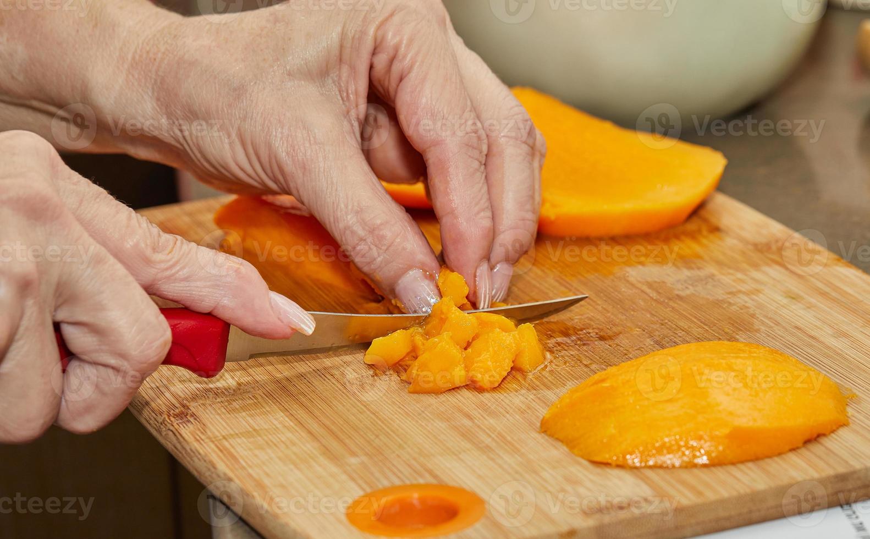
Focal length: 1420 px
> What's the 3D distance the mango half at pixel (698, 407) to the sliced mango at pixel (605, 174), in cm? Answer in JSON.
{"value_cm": 16.8}
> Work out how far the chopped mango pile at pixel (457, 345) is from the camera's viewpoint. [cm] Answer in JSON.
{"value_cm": 40.1}
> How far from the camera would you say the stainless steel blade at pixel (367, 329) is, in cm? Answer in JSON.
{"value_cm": 41.1}
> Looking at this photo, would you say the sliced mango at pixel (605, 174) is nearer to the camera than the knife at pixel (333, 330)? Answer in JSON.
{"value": false}
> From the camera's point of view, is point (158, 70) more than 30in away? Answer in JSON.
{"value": false}
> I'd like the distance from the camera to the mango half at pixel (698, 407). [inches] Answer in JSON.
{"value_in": 14.2}
